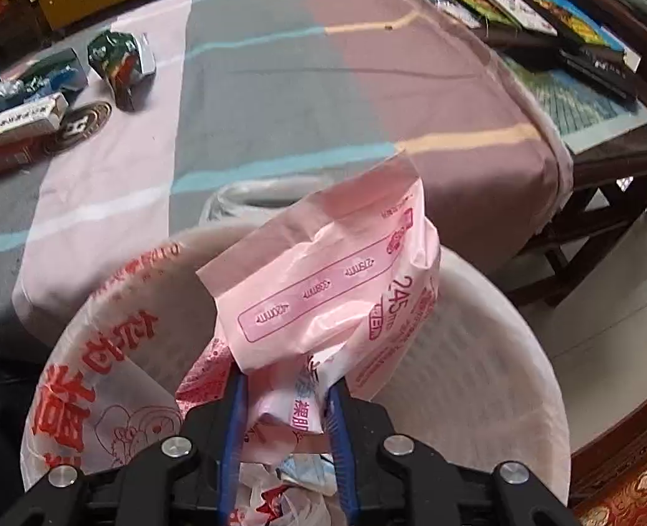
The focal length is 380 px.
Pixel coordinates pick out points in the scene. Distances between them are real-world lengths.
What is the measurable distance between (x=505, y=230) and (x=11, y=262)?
384 millimetres

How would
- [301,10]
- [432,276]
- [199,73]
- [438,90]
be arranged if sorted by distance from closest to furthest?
1. [432,276]
2. [438,90]
3. [199,73]
4. [301,10]

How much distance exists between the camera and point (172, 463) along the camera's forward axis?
0.212 feet

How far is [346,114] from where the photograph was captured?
27.8cm

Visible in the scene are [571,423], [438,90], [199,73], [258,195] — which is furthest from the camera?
[571,423]

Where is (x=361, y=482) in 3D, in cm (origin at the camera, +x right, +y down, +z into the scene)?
(0.8, 4.3, 6.6)

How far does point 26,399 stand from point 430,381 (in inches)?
12.32

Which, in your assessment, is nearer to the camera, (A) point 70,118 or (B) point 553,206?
(B) point 553,206

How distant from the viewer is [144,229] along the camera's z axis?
229mm

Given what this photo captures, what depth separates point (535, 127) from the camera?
26.4cm

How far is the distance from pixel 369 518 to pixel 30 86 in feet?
1.681

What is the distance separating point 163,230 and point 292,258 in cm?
14.5

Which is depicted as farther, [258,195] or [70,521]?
[258,195]

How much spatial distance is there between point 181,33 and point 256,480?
0.497 m

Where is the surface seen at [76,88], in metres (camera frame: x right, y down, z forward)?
(-0.266, -0.197, 0.326)

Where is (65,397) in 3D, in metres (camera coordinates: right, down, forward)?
(-0.146, 0.076, 0.173)

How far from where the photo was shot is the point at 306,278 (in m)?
0.112

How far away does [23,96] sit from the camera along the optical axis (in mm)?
284

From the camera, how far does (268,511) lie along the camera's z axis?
25.3 centimetres

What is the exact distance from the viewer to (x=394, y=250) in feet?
0.372

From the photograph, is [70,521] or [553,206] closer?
[70,521]

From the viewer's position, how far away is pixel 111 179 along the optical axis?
0.847 ft

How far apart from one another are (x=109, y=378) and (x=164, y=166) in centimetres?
15.5
